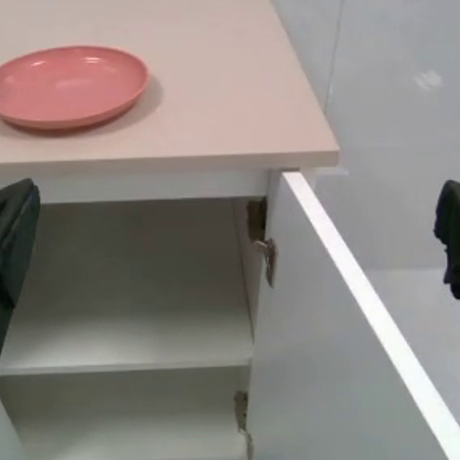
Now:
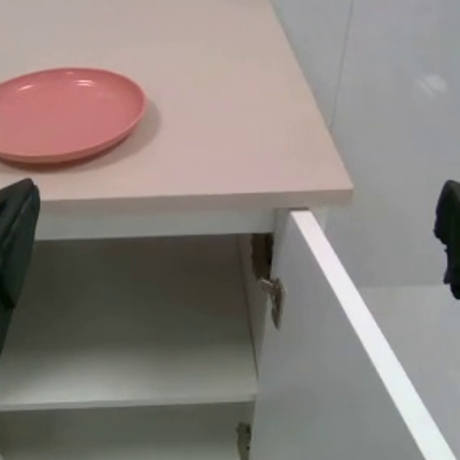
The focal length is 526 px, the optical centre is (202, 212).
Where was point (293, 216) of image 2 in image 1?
[285, 177]
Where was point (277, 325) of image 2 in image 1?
[271, 284]
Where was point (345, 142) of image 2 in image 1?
[338, 127]
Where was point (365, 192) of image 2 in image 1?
[359, 176]
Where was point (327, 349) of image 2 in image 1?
[315, 295]
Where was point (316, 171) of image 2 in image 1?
[305, 135]
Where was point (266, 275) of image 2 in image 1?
[260, 237]
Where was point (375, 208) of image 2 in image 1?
[368, 193]
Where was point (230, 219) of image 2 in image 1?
[227, 181]
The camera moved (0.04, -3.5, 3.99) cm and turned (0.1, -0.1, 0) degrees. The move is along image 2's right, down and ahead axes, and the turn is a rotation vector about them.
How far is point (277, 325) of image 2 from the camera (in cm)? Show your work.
Same point in image 1: (271, 284)
Lens distortion: small
Without the rotation = (271, 284) rotated by (-0.1, 0.1, 0) degrees = (272, 285)
Disparity in y = 285 - 325 = -40 px
Pixels from centre = 285 - 212 = 73 px
Depth = (focal length * move down - pixels from centre * move ahead) / disparity = (526 * (-3.5) - 73 * 3.99) / (-40) = (-1841 - 291.27) / (-40) = -2132.27 / (-40) = 53.3 cm
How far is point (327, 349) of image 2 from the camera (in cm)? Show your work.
Same point in image 1: (315, 295)
Lens distortion: small
Without the rotation = (315, 295) rotated by (-0.1, 0.1, 0) degrees = (316, 296)
Disparity in y = 296 - 349 = -53 px
Pixels from centre = 296 - 212 = 84 px
Depth = (focal length * move down - pixels from centre * move ahead) / disparity = (526 * (-3.5) - 84 * 3.99) / (-53) = (-1841 - 335.16) / (-53) = -2176.16 / (-53) = 41.1 cm
